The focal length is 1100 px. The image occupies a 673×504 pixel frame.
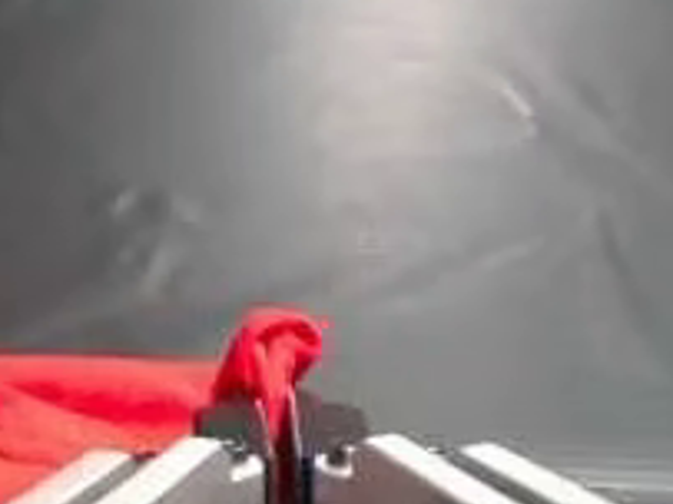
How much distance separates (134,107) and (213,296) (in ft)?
0.34

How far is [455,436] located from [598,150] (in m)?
0.14

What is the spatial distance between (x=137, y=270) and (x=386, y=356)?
0.07m

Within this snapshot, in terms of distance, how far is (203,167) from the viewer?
0.32m

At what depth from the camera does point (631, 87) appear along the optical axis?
39.1 cm

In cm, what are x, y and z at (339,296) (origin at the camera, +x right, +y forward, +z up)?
(0.0, 27.4, -1.1)

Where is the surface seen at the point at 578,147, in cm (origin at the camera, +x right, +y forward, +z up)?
(7.5, 35.0, 3.3)

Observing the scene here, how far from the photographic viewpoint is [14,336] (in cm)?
24.9

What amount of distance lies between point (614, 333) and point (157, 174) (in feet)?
0.43

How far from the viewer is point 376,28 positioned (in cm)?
41.5

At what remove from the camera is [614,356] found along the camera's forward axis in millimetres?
266

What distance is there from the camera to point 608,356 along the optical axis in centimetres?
26.6

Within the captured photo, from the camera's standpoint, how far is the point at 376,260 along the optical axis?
28.9cm

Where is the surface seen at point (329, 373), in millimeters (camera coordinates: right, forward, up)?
(-2, 250, -27)

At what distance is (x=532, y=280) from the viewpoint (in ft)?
0.95

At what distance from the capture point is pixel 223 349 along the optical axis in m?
0.25
